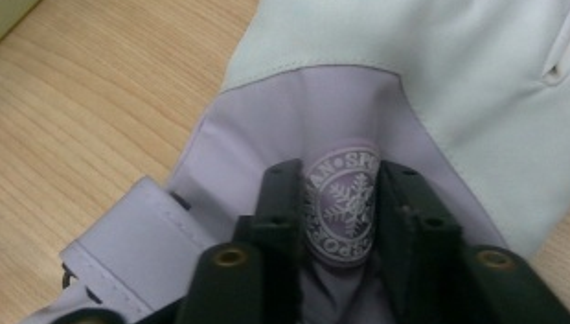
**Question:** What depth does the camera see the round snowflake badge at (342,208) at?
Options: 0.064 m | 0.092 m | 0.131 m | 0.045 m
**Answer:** 0.092 m

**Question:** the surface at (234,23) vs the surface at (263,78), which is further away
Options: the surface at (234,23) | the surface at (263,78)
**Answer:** the surface at (234,23)

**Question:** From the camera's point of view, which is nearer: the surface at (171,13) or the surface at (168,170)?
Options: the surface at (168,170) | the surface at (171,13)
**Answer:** the surface at (168,170)

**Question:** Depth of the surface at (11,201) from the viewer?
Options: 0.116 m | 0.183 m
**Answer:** 0.183 m

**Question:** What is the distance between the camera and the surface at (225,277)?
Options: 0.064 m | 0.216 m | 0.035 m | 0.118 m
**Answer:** 0.064 m

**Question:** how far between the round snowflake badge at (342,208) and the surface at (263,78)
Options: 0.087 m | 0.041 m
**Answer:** 0.041 m

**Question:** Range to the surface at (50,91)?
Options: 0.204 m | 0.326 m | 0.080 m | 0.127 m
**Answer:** 0.204 m

